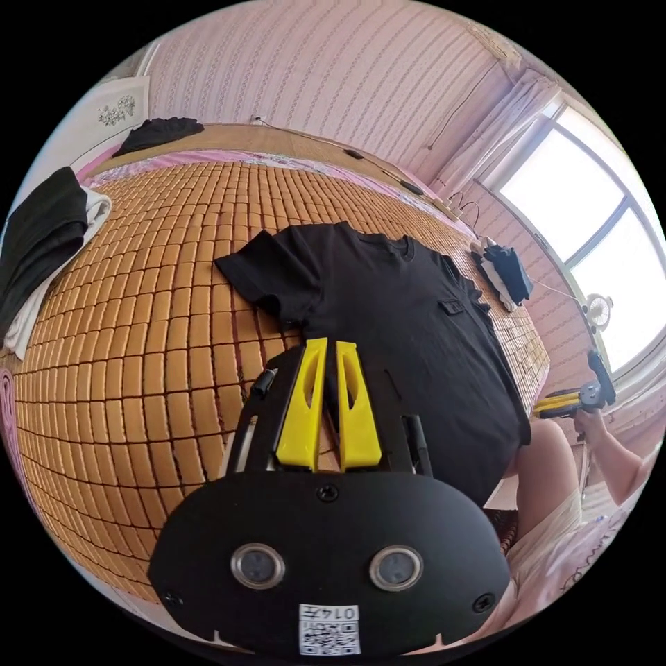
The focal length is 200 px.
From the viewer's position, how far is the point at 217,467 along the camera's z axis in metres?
0.12

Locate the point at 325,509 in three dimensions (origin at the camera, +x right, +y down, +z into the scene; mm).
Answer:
(-3, 46, 42)

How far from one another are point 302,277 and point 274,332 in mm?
82

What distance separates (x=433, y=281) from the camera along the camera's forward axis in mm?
365

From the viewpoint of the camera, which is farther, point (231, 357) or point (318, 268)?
point (318, 268)

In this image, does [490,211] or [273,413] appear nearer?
[273,413]

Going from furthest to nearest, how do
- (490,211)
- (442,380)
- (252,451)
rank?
(490,211) → (442,380) → (252,451)

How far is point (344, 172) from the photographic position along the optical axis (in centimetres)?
54.6

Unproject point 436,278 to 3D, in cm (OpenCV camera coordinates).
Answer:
(21.8, -13.5, 37.8)

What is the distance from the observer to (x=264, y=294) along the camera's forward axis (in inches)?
7.87

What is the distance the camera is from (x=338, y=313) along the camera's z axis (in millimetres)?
228

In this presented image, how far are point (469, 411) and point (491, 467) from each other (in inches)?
4.53

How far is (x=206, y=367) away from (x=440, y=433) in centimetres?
26.9

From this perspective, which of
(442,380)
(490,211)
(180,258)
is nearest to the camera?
(180,258)

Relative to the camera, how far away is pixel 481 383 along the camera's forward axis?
0.29 metres

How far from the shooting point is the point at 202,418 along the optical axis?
5.00 inches

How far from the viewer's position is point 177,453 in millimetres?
107

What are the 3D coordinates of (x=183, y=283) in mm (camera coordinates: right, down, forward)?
(-166, -63, 169)

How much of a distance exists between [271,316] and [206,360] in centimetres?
7.8

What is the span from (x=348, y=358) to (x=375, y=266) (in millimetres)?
245

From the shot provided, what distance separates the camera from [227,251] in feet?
0.68

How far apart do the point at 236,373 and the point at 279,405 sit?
99 millimetres

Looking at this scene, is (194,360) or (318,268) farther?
(318,268)
